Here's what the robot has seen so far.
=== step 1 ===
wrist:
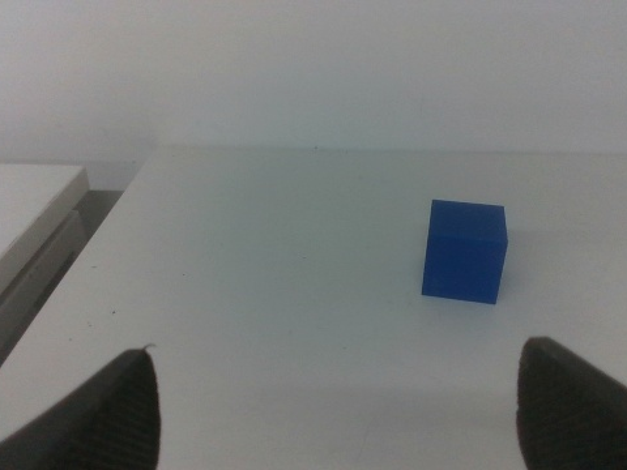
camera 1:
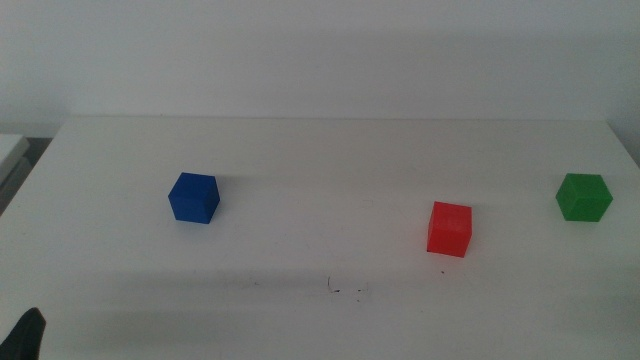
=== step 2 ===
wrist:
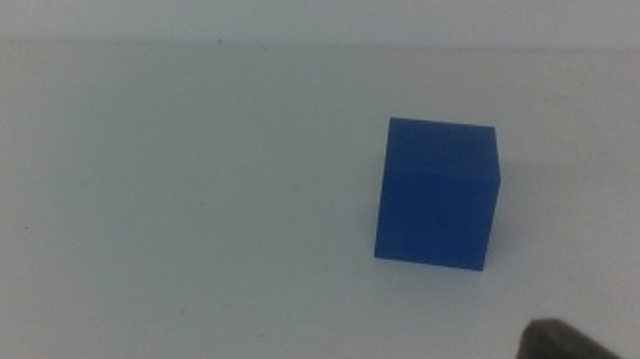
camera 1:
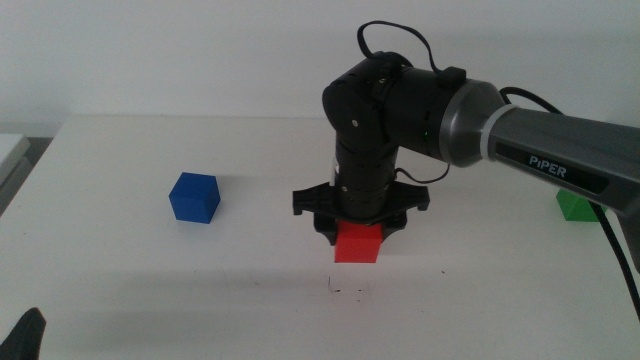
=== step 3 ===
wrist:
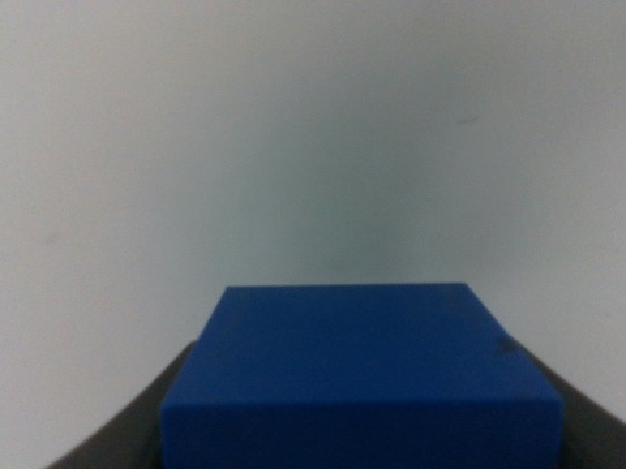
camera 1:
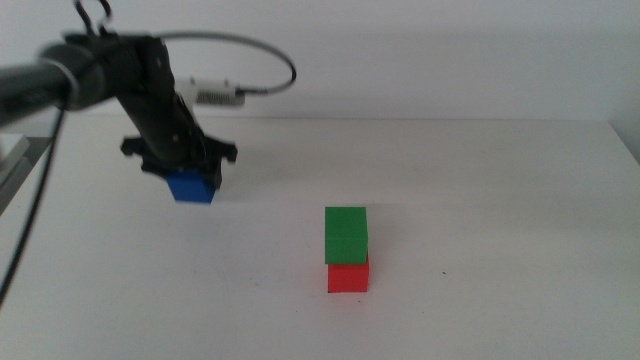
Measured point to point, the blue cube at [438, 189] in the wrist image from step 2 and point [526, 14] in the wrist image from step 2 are 27.4 centimeters apart.
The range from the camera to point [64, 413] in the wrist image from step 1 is 9.1 centimeters.
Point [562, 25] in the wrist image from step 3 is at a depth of 16.3 centimeters.
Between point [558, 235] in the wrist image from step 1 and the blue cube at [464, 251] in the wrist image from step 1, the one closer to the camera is the blue cube at [464, 251] in the wrist image from step 1.
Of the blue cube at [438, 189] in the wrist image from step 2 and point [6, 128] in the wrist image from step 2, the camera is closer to the blue cube at [438, 189] in the wrist image from step 2.
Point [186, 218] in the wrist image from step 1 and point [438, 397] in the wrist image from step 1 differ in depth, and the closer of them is point [438, 397] in the wrist image from step 1.
